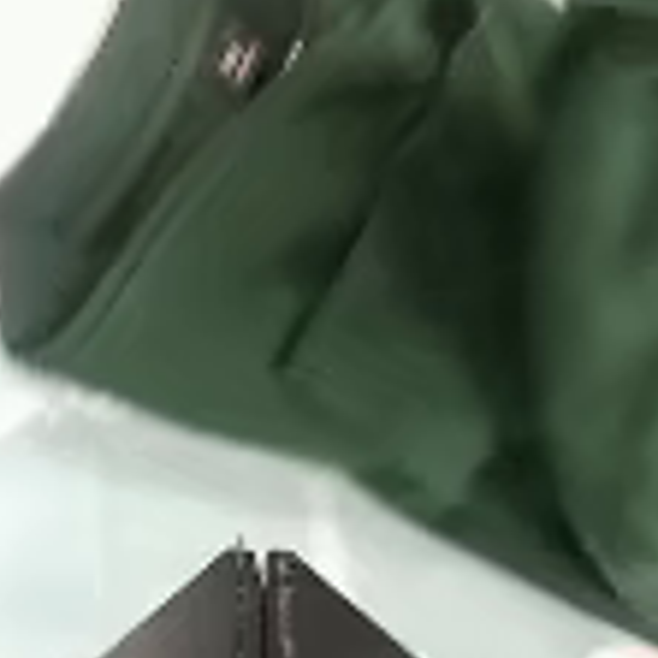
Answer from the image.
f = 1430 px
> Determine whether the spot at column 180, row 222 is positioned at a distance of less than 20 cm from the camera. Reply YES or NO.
NO
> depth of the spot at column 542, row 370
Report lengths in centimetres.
42.3 cm
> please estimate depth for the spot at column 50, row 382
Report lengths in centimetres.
34.9 cm
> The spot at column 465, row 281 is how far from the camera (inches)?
16.5 in
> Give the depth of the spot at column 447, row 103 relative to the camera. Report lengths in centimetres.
41.7 cm
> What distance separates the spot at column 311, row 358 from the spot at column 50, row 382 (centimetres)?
7.6 cm
